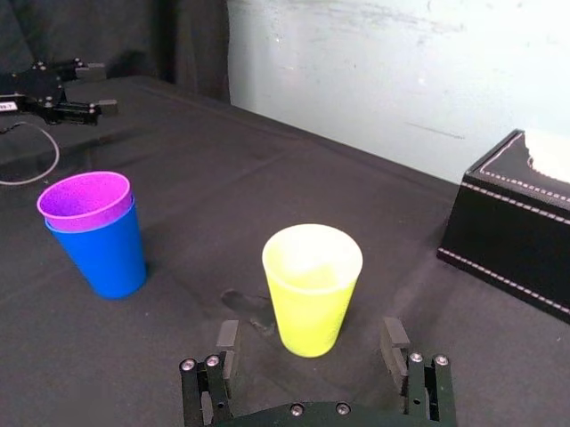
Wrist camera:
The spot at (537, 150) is 10.9 centimeters above the work surface.
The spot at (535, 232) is 6.8 centimeters above the work surface.
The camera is 23.6 centimeters above the work surface.
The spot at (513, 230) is 6.3 centimeters above the work surface.
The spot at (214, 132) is 0.0 centimeters above the work surface.
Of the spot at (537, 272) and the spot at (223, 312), the spot at (537, 272) is higher.
